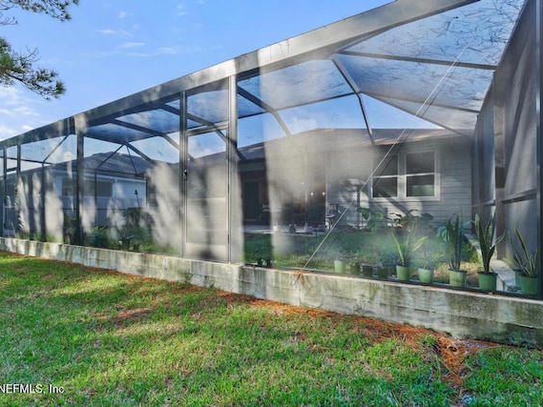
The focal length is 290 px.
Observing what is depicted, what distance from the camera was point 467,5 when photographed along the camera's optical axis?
8.23 feet

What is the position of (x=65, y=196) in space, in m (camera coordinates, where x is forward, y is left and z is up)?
(5.82, 4.29, 0.14)

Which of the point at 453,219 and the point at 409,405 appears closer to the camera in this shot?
the point at 409,405

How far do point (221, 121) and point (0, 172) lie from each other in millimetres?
7359

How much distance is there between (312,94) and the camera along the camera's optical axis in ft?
12.9

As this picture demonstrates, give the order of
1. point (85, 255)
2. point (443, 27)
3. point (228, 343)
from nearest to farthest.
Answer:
point (228, 343), point (443, 27), point (85, 255)

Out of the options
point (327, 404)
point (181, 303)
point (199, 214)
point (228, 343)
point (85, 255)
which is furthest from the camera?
point (85, 255)

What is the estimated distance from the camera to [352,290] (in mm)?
2877

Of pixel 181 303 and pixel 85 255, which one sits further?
pixel 85 255

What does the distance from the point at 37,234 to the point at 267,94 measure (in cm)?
629

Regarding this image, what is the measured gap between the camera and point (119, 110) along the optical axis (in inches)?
190

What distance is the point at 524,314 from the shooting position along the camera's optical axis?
2.18 m

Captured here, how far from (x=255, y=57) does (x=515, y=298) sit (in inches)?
138

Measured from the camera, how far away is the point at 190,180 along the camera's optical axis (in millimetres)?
4173

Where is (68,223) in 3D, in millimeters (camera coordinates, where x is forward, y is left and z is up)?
(5794, 4208, -409)

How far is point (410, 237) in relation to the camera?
119 inches

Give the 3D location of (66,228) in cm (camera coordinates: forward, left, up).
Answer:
(584, 428, -51)

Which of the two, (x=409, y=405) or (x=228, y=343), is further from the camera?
(x=228, y=343)

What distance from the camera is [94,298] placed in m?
3.44

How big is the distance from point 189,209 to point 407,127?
3223 millimetres

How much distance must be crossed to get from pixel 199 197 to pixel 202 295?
1368 millimetres

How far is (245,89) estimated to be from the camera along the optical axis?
3.79 meters

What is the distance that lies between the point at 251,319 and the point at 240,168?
6.35 feet
